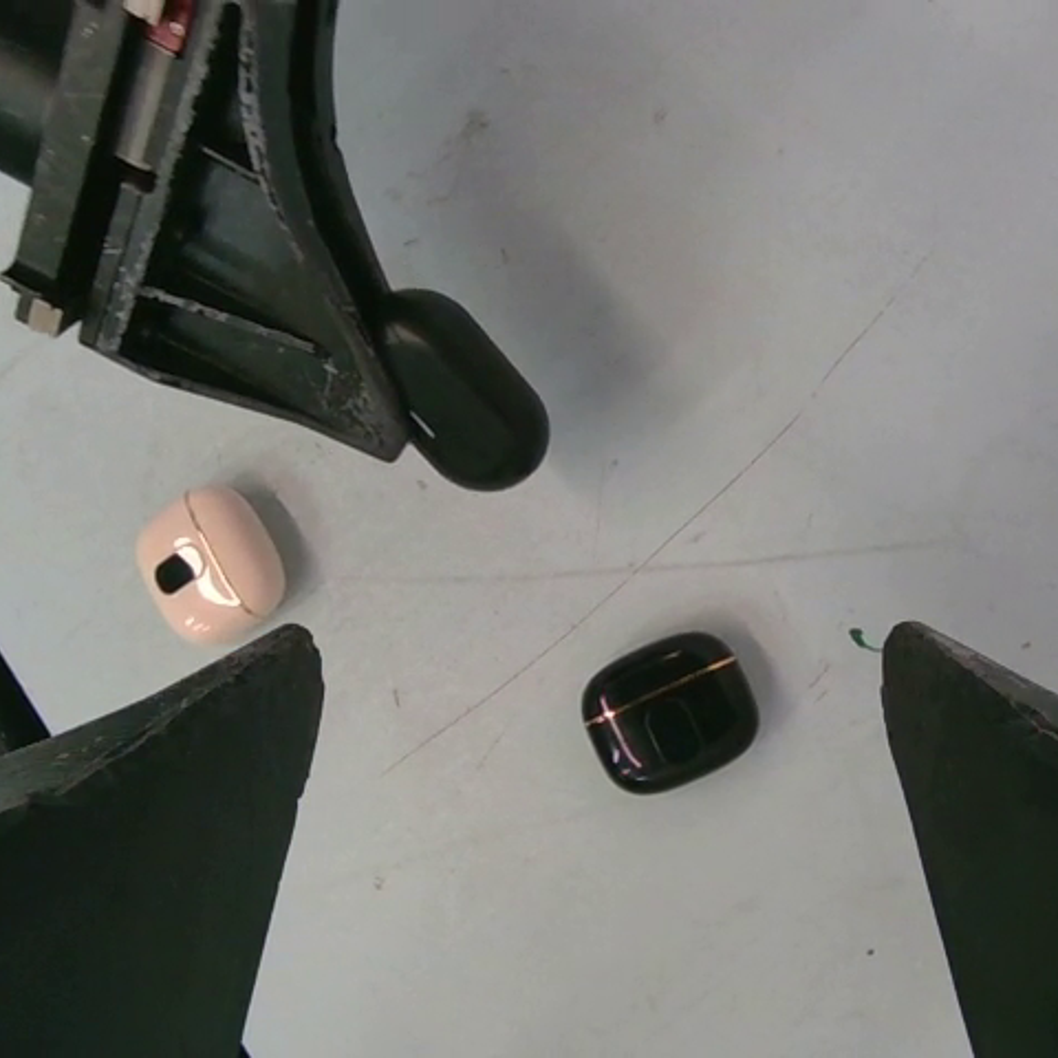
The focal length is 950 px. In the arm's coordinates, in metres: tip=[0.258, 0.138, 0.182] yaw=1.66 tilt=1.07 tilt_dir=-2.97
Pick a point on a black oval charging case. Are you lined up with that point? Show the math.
Black oval charging case: pixel (666, 706)
Where the gripper would land, going straight down: (671, 675)
Offset right in the image: about -0.001 m
Offset up in the image: about -0.009 m
Image right, in the arm's axes = (cos(yaw), sin(yaw)) = (cos(1.66), sin(1.66)) = (-0.089, 0.996)
Image up, in the arm's axes = (-sin(yaw), cos(yaw)) = (-0.996, -0.089)
Move = offset right * image right + offset up * image up = -0.001 * (-0.089, 0.996) + (-0.009) * (-0.996, -0.089) = (0.009, 0.000) m
New position = tip + move = (0.258, 0.138) + (0.009, 0.000) = (0.267, 0.138) m
Length of the move = sqrt(0.009^2 + 0.000^2) = 0.009 m
Lined up (within 0.02 m)? 0.009 < 0.02, so yes
